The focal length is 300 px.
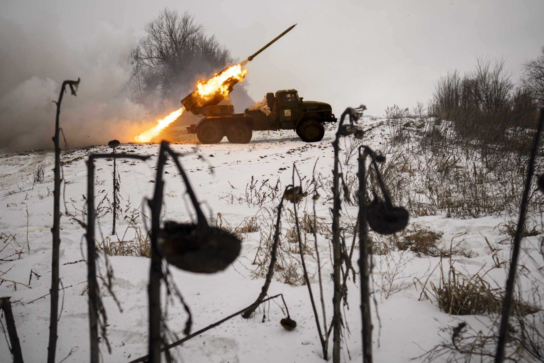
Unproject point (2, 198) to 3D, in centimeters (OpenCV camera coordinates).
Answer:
(-558, 34, 616)

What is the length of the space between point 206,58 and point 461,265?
28.8 m

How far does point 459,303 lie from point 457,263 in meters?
0.85

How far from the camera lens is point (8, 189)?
6965mm

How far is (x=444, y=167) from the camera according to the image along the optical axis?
248 inches

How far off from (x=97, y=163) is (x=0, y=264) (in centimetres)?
736

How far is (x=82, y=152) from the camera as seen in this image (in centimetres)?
1102

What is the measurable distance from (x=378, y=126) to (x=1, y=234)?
13.9 meters

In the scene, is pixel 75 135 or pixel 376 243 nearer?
pixel 376 243

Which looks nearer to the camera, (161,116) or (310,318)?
(310,318)

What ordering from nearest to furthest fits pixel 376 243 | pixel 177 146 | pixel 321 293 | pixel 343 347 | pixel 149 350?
pixel 149 350
pixel 321 293
pixel 343 347
pixel 376 243
pixel 177 146

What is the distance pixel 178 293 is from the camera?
2.04 ft

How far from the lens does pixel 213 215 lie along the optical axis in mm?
4702

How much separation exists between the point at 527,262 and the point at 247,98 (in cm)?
3438

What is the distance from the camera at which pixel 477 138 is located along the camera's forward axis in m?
9.15

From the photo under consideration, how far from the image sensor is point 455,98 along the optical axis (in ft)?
47.0

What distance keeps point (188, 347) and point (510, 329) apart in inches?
61.1

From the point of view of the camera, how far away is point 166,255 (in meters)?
0.58

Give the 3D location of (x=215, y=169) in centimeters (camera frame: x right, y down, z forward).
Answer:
(-141, -30, 749)

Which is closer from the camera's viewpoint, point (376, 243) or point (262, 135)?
point (376, 243)

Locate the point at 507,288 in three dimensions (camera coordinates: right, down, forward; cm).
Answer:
(61, 28, 79)

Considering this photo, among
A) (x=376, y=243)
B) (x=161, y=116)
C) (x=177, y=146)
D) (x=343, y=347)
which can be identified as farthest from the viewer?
(x=161, y=116)

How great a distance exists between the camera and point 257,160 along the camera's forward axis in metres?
8.96
